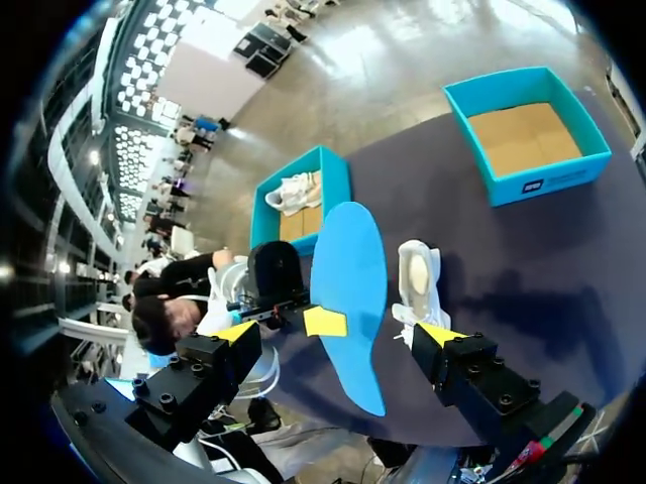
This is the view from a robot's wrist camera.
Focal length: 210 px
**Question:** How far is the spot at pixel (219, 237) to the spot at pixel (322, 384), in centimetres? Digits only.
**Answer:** 337.6

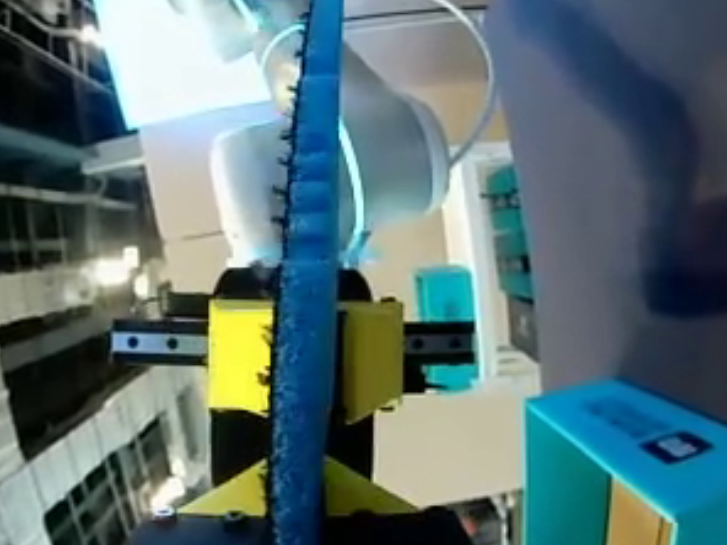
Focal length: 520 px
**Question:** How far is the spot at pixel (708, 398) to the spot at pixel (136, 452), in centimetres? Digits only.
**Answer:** 704.1

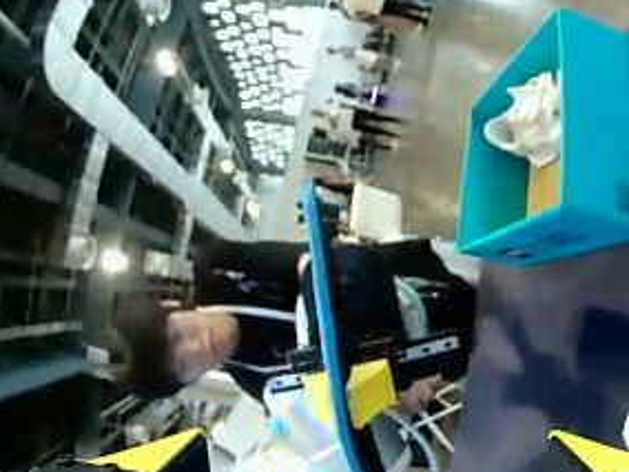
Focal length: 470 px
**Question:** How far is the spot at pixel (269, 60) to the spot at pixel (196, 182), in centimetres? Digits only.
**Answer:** 241.1

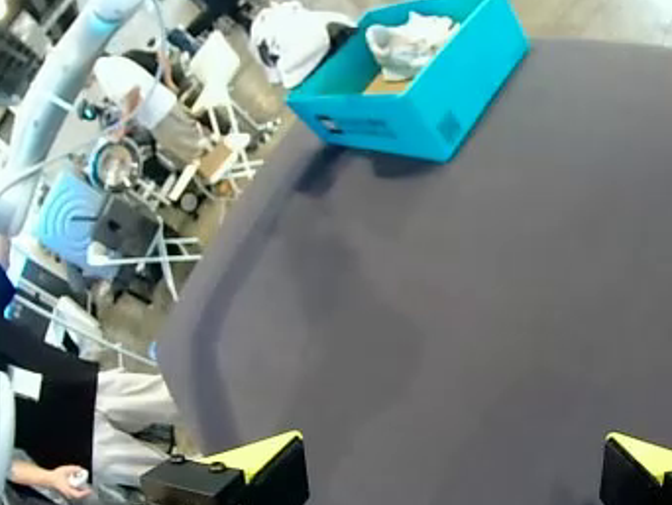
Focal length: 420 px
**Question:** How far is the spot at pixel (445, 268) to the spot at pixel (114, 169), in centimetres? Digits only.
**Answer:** 360.9

